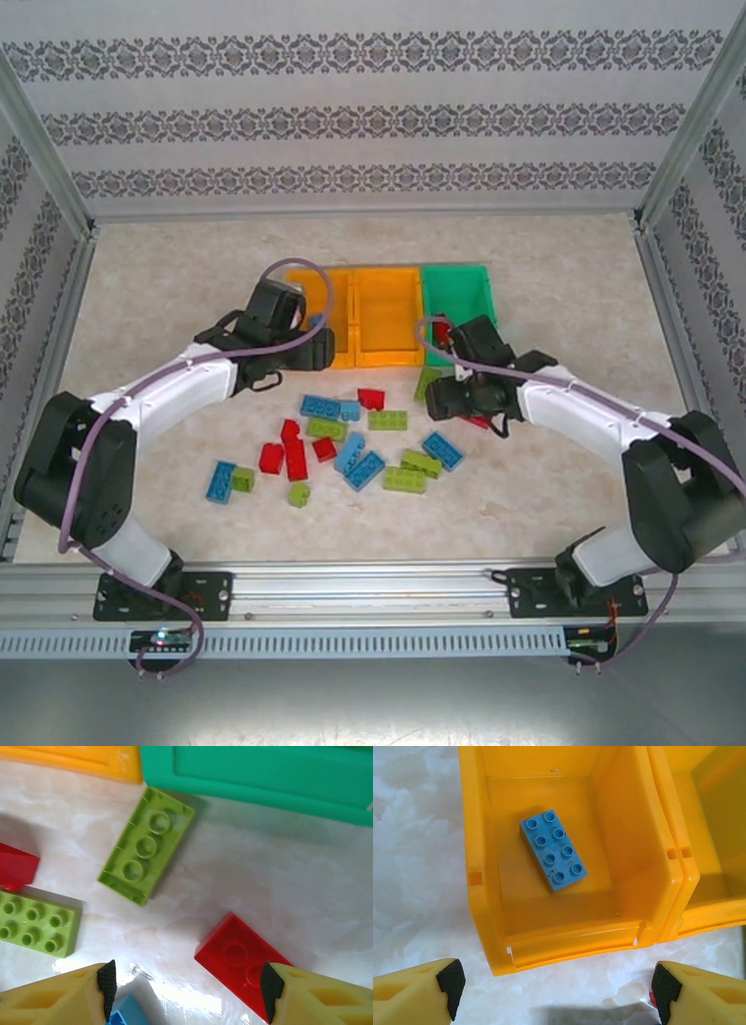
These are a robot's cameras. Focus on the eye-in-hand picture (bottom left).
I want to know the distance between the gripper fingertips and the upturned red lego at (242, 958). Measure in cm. 4.0 centimetres
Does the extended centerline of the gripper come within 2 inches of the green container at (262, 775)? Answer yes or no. no
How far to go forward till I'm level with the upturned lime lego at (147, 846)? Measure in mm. 64 millimetres
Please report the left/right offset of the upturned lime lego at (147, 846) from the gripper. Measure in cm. 2.4 centimetres left
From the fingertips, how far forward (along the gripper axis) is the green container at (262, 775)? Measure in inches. 1.8 inches
